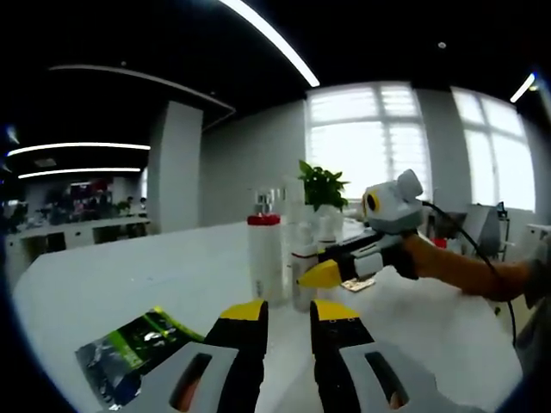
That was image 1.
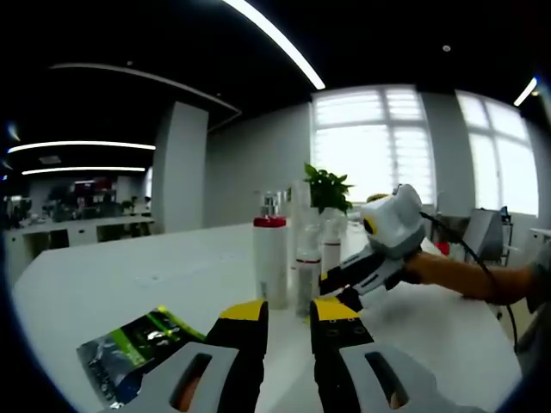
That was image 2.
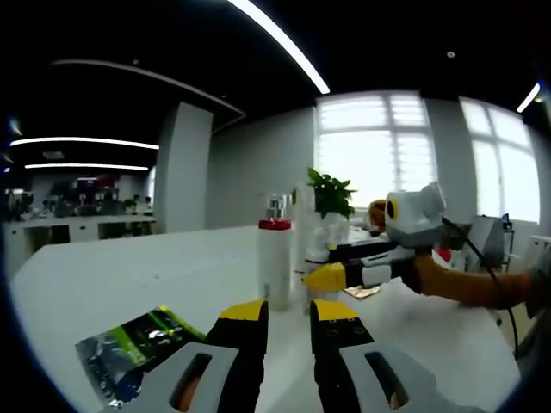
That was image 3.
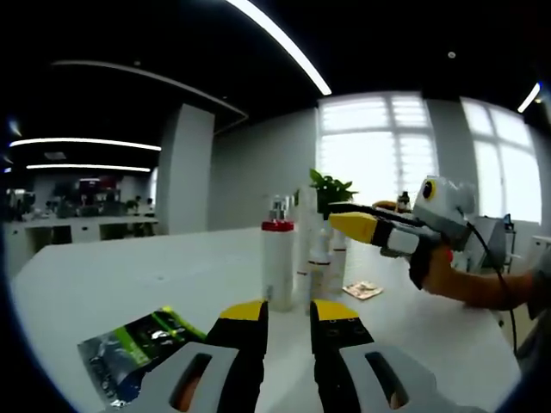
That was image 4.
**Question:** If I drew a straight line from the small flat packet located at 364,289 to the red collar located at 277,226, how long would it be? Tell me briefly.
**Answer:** Around 21cm, point to point.

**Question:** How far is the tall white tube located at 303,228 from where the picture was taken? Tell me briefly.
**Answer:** Approximately 31cm.

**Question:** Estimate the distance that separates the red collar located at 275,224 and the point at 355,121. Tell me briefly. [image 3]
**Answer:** Best guess: 256cm.

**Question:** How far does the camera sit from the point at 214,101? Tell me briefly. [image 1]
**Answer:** About 241cm from the camera.

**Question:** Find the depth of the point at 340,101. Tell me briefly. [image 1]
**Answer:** Its depth is about 218cm.

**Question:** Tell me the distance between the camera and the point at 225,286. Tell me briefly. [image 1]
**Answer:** Around 30cm.

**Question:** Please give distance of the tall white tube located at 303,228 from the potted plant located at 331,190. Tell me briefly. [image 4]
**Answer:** My estimate is 68cm.

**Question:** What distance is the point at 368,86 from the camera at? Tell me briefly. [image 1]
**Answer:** About 194cm from the camera.

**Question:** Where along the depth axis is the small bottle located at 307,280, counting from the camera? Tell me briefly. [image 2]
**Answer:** Approximately 22cm.

